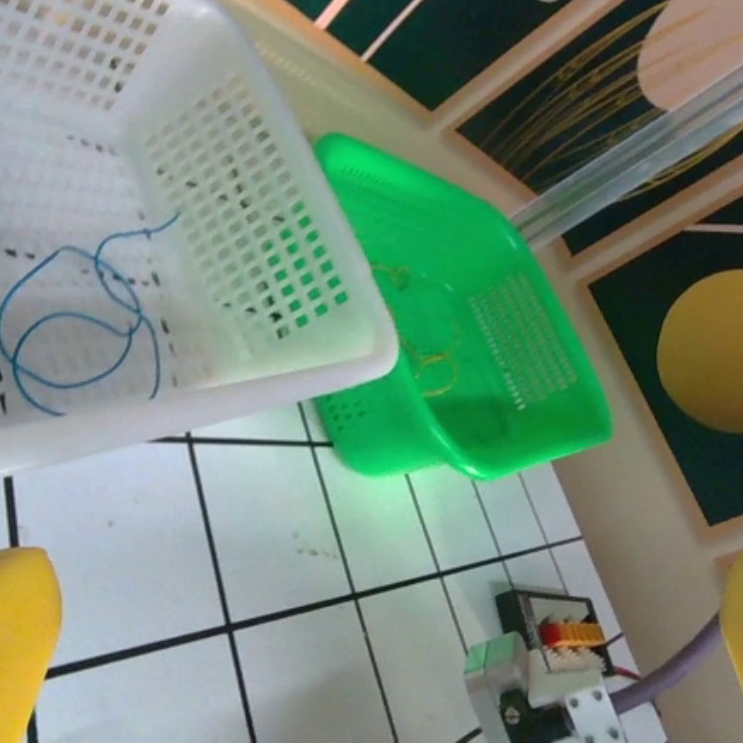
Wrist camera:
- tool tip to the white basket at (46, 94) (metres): 0.403
